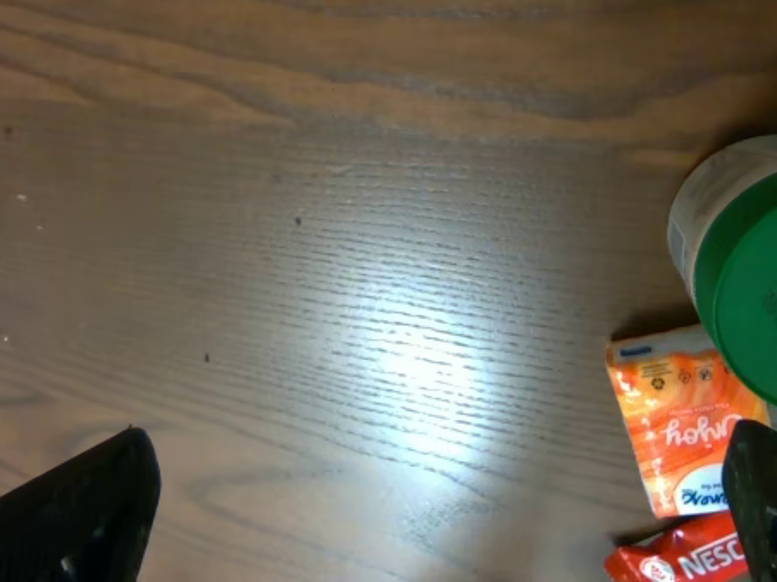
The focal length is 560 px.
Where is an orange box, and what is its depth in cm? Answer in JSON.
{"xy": [683, 395], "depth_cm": 20.9}
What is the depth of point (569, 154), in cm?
22.2
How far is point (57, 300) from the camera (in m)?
0.315
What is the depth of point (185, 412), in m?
0.318
